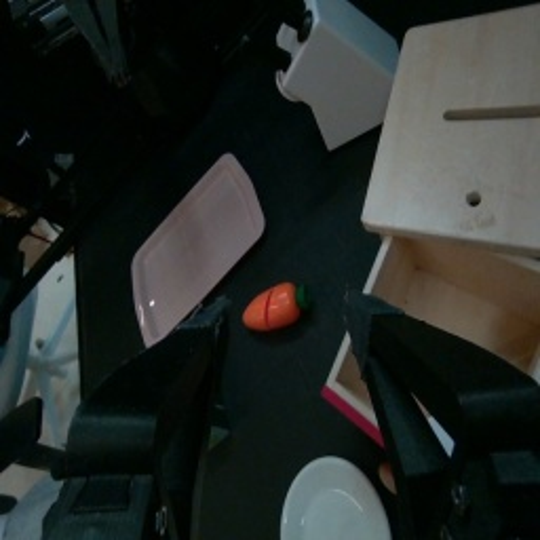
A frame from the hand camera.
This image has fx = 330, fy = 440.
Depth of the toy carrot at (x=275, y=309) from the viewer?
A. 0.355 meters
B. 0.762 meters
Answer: A
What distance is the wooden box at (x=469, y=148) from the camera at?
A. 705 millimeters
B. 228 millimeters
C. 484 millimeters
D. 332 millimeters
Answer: B
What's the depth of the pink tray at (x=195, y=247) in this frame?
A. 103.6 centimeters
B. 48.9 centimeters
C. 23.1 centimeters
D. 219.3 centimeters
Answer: B
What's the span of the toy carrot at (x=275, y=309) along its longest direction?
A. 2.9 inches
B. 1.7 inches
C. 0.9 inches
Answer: A
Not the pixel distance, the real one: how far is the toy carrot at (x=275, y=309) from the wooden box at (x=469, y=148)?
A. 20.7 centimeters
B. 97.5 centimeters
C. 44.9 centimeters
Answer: A
